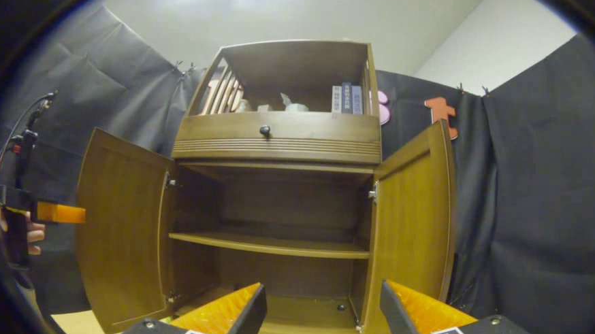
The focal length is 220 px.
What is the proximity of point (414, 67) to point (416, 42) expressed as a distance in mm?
475

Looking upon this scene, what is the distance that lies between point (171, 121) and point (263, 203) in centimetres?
66.3

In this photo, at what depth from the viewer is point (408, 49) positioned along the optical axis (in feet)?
6.52

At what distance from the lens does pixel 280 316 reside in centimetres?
52.8

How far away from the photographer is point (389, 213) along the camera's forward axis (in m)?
0.37

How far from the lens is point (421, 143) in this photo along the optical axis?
0.867 feet

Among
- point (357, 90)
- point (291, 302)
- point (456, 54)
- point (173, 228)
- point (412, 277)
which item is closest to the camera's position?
point (412, 277)

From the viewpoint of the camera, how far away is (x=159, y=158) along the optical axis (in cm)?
48.6

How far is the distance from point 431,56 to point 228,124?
2.53 m

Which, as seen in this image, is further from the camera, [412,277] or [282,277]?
[282,277]

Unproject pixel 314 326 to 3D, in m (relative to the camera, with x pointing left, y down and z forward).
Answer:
(-0.035, 0.515, 0.466)

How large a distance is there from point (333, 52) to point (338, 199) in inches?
26.31

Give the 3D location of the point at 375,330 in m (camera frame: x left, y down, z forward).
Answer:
(-0.148, 0.369, 0.298)

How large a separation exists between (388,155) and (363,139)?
1.515 feet

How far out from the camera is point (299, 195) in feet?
2.68

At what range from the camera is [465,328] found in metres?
0.04

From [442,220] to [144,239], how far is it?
1.935 feet

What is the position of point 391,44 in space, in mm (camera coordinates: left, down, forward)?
(-993, -1655, 1983)

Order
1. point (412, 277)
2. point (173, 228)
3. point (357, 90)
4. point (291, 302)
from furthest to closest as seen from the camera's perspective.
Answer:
1. point (357, 90)
2. point (291, 302)
3. point (173, 228)
4. point (412, 277)

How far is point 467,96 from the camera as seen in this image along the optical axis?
0.97 meters

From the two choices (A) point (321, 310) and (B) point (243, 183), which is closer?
(A) point (321, 310)

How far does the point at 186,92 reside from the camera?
104.5 cm
